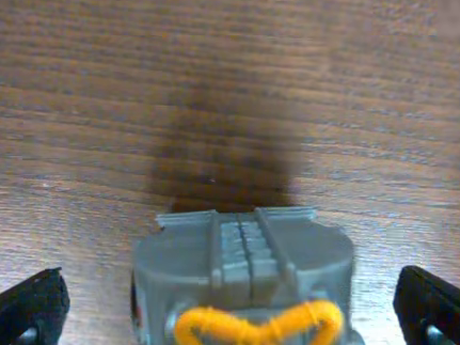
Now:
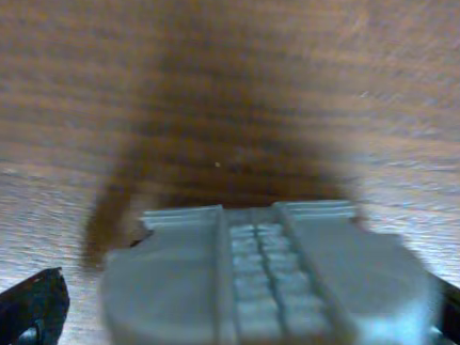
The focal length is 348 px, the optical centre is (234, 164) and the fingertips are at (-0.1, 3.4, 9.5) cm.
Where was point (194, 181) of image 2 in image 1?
[195, 193]
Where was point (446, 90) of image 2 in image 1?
[394, 120]
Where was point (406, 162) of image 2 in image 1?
[365, 178]
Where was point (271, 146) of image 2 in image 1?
[256, 166]
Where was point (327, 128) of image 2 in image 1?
[300, 151]
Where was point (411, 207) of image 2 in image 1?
[370, 215]
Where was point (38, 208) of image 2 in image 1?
[67, 216]
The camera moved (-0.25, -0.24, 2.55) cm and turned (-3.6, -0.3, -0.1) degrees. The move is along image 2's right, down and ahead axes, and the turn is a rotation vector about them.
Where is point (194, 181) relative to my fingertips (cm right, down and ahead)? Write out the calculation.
Match in image 1: (195, 193)
Lens distortion: small
With the camera's turn undone = (195, 193) rotated by (3.6, 0.3, 0.1) degrees = (197, 171)
Disparity in y = 171 − 181 = -10 px
Pixels from centre = 171 − 164 = 7 px
Depth = (focal length × move down − pixels from centre × move ahead) / disparity = (348 × (-0.24) − 7 × 2.55) / (-10) = (-83.52 − 17.85) / (-10) = -101.37 / (-10) = 10.1 cm
Right of the camera = (x − centre x) × depth / focal length = (194 − 234) × 10.1 / 348 = -1.2 cm
Down from the camera = (y − centre y) × depth / focal length = (181 − 164) × 10.1 / 348 = 0.5 cm
From the fingertips = (right, down, depth) − fingertips = (-1.2, 0.5, 10.1) − (-0.1, 3.4, 9.5) = (-1.1, -2.9, 0.6) cm
Would the fingertips close on that exact spot? no
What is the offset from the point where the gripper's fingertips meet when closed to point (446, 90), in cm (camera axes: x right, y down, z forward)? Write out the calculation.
Match in image 1: (394, 120)
Lens distortion: small
With the camera's turn undone = (394, 120) rotated by (3.6, 0.3, 0.1) degrees = (398, 98)
Disparity in x = 398 − 446 = -48 px
Pixels from centre = 398 − 234 = 164 px
Depth = (focal length × move right − pixels from centre × move ahead) / disparity = (348 × (-0.25) − 164 × 2.55) / (-48) = (-87 − 418.2) / (-48) = -505.2 / (-48) = 10.5 cm
Right of the camera = (x − centre x) × depth / focal length = (446 − 234) × 10.5 / 348 = 6.4 cm
Down from the camera = (y − centre y) × depth / focal length = (90 − 164) × 10.5 / 348 = -2.2 cm
From the fingertips = (right, down, depth) − fingertips = (6.4, -2.2, 10.5) − (-0.1, 3.4, 9.5) = (6.5, -5.6, 1.0) cm
Would the fingertips close on that exact spot? no
